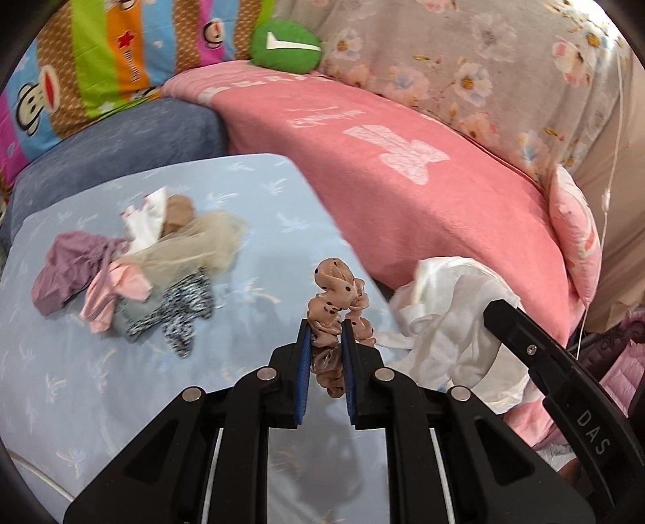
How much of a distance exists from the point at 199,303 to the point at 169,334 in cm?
4.4

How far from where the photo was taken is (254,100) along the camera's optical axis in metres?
0.541

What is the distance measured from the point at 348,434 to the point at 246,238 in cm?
26.0

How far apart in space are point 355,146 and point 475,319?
1.393 ft

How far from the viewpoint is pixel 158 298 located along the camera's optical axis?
20.6cm

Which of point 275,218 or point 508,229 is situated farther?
point 508,229

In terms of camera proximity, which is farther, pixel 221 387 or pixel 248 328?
pixel 248 328

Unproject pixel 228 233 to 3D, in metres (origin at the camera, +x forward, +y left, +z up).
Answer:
(0.245, 0.105, 0.031)

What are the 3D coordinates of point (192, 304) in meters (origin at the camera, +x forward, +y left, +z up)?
(0.215, 0.133, -0.041)

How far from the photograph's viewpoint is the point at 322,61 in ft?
3.008

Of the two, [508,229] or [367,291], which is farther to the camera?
[508,229]

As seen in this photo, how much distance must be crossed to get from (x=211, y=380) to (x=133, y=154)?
0.594m

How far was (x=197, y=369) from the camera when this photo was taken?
0.649 feet

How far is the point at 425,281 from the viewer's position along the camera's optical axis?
12.34 inches

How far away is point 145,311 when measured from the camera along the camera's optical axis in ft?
0.653

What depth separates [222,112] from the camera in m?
0.570

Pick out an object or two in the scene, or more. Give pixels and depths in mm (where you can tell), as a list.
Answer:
- tan dotted scrunchie [337, 298]: 114 mm
- pale blue sheet [61, 383]

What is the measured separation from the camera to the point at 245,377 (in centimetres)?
7.4
